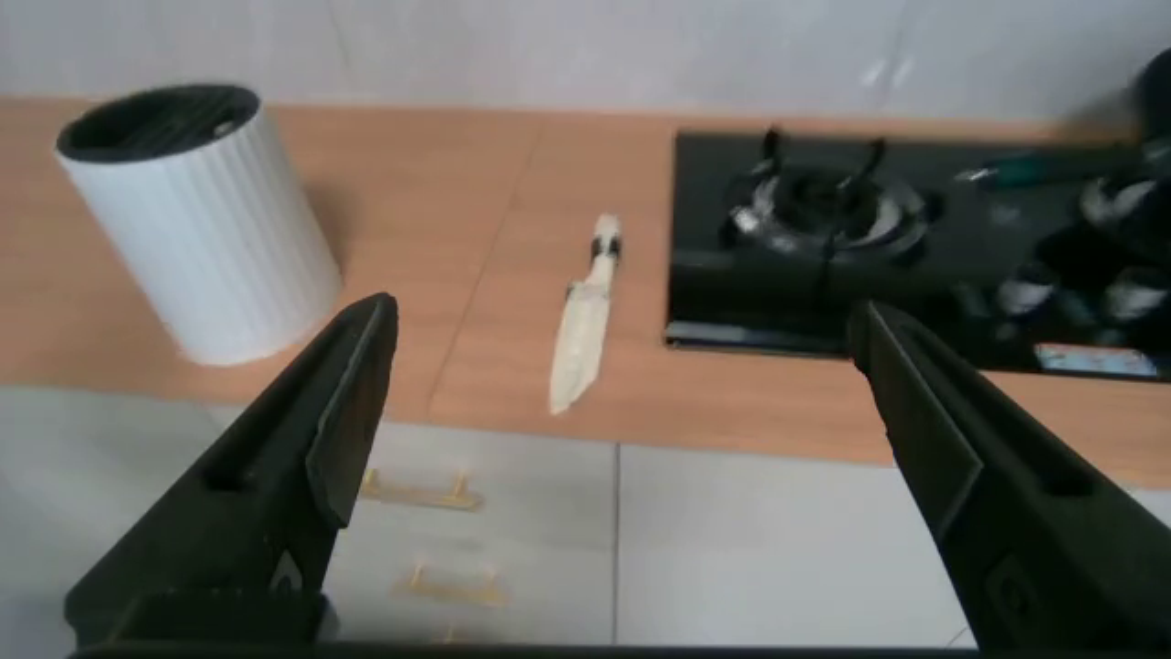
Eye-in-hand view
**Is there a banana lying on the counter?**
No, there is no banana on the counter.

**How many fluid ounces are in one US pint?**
16 fluid ounces

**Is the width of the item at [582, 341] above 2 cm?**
yes

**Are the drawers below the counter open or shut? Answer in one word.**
Shut

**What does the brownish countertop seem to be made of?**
Wood or wood-look laminate

